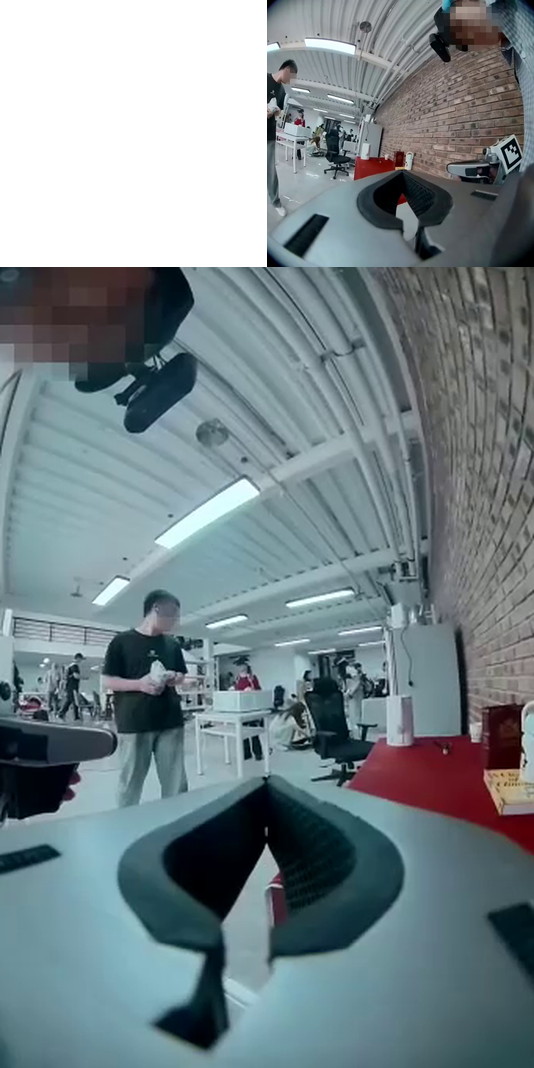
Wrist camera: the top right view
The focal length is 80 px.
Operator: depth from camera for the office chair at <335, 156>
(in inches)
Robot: 67.5 in.
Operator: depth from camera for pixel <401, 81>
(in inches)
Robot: 69.8 in.
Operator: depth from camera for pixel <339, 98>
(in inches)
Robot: 104.6 in.
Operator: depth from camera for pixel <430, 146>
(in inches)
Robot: 30.6 in.
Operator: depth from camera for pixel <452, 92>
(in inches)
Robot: 24.8 in.
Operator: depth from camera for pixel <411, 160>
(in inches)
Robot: 36.6 in.
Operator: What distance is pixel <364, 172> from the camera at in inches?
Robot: 27.2 in.
